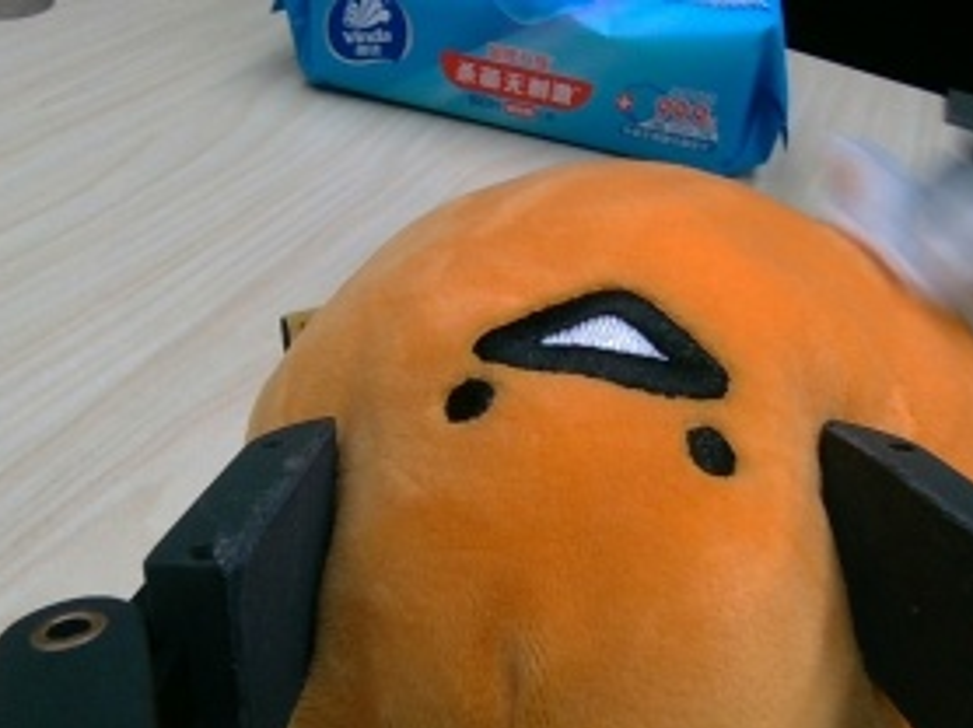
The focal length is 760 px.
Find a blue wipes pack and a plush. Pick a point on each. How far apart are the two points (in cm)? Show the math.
Blue wipes pack: at (635, 78), depth: about 28.9 cm
Plush: at (586, 358), depth: about 8.3 cm
Gap in the image plane: about 13.1 cm
Depth gap = 28.9 - 8.3 = 20.6 cm
Straight-line distance = sqrt(gap in the image plane^2 + depth gap^2) = sqrt(13.1^2 + 20.6^2) = 24.4 cm
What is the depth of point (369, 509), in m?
0.083
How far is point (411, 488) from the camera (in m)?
0.081
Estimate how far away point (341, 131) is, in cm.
30.2
